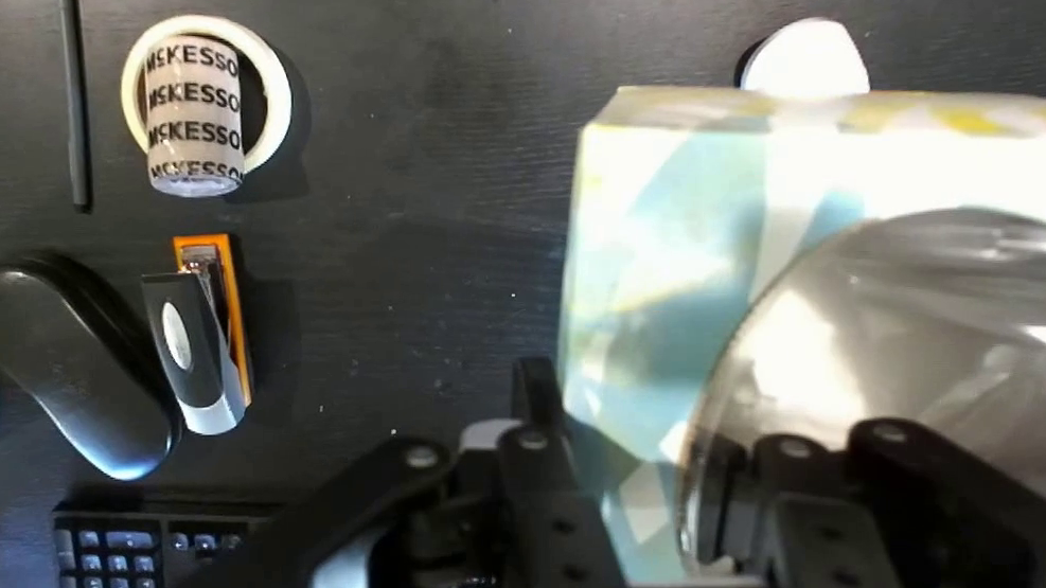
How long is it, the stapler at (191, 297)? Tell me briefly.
Probably 12.8cm.
